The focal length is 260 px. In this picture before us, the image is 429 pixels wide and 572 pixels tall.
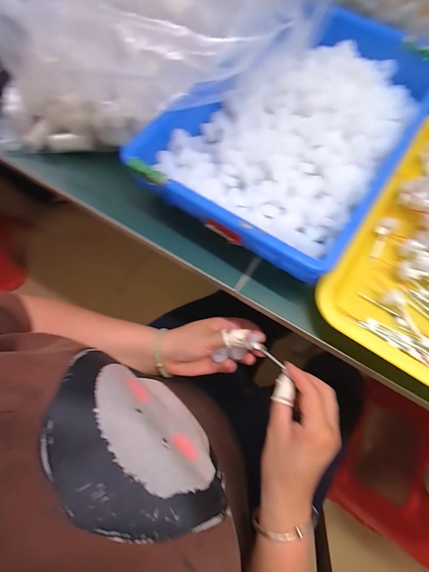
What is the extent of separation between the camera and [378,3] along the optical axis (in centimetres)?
35.1

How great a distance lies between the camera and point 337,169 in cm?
27.0

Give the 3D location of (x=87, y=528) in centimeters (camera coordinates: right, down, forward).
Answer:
(-7.9, 15.8, 17.8)

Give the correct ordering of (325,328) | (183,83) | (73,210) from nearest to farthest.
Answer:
(325,328) < (183,83) < (73,210)

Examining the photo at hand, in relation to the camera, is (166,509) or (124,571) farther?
(166,509)

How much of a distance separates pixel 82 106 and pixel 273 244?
274 millimetres

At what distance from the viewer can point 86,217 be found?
4.050 feet

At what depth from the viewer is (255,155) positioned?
1.003 feet

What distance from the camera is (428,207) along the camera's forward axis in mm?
255

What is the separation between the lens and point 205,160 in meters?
0.309

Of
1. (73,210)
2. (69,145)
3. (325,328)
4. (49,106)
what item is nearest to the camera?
(325,328)

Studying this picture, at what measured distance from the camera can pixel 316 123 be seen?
0.969ft

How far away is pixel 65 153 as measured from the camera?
15.06 inches

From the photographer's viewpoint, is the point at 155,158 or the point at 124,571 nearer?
the point at 124,571

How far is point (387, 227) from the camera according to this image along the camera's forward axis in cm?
27.2

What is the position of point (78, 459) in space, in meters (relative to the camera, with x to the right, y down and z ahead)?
(-0.094, 0.126, 0.201)

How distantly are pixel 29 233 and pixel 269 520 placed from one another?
54.34 inches

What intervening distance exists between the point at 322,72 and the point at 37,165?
0.383m

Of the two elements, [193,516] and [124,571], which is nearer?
[124,571]

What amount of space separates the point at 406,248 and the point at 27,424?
37.1 cm

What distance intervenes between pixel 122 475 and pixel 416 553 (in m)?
0.553

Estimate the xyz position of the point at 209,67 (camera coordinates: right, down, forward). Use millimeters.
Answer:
(1, -230, 288)

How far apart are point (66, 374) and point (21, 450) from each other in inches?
2.14
